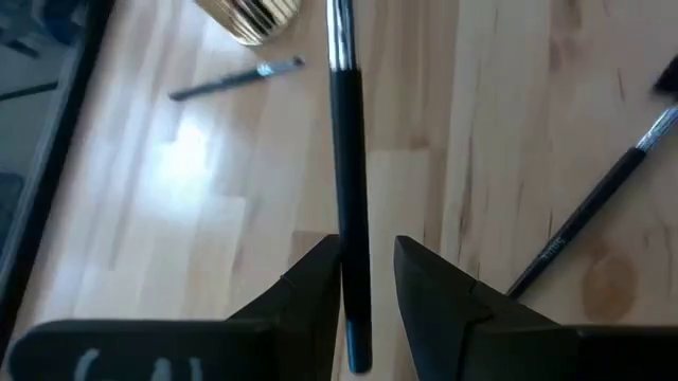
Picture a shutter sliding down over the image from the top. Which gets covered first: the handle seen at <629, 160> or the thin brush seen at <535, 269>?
the handle
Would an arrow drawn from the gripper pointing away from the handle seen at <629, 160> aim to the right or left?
left
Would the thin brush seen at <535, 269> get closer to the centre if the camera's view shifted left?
no
